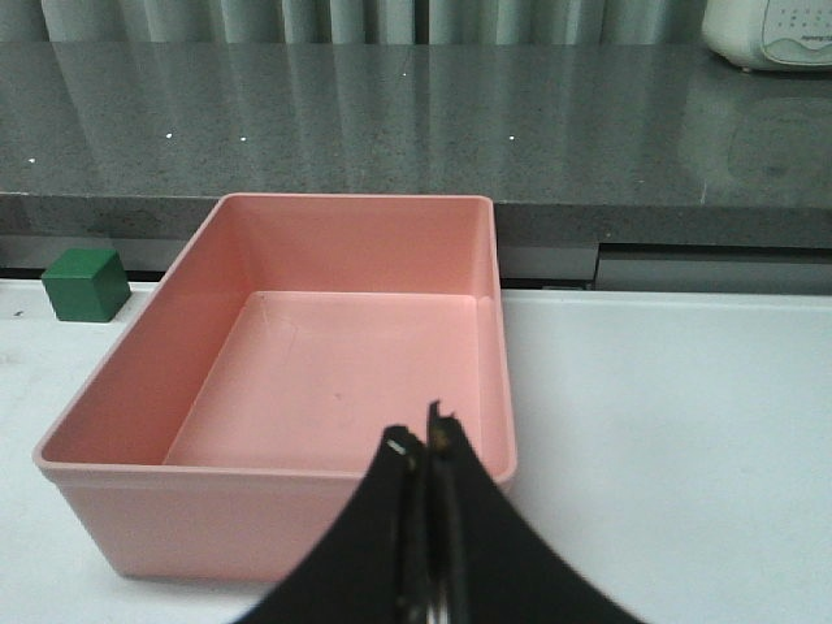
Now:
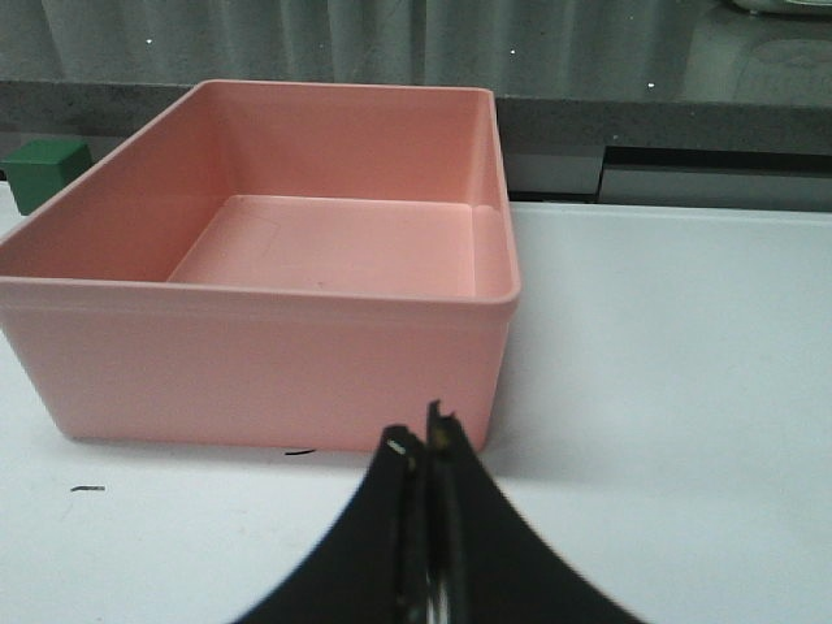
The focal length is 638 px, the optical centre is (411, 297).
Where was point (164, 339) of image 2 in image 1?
[205, 507]
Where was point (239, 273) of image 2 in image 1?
[263, 385]
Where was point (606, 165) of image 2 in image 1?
[601, 255]
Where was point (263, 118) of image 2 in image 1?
[280, 227]
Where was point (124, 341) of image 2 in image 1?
[170, 507]
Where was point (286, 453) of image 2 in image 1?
hidden
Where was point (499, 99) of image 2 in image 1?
[498, 204]
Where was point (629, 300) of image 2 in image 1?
[623, 406]
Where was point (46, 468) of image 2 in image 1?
[103, 607]
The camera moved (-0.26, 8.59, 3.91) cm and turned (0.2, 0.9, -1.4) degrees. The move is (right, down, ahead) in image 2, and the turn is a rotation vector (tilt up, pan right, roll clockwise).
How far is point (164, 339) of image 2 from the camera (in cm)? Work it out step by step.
Same point in image 1: (205, 507)
Lens distortion: small
Corrected for the turn = (205, 507) rotated by (-0.2, -0.9, 1.4) degrees = (188, 505)
Shift in y = 505 − 339 = 166 px
Pixels from centre = 505 − 297 = 208 px
Depth = (focal length × move down − pixels from centre × move ahead) / shift = (638 × 8.59 − 208 × 3.91) / 166 = (5480.42 − 813.28) / 166 = 4667.14 / 166 = 28.1 cm
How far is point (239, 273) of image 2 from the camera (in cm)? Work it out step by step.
Same point in image 1: (263, 385)
Lens distortion: small
Corrected for the turn = (263, 385) rotated by (-0.2, -0.9, 1.4) degrees = (250, 384)
Shift in y = 384 − 273 = 111 px
Pixels from centre = 384 − 297 = 87 px
Depth = (focal length × move down − pixels from centre × move ahead) / shift = (638 × 8.59 − 87 × 3.91) / 111 = (5480.42 − 340.17) / 111 = 5140.25 / 111 = 46.3 cm
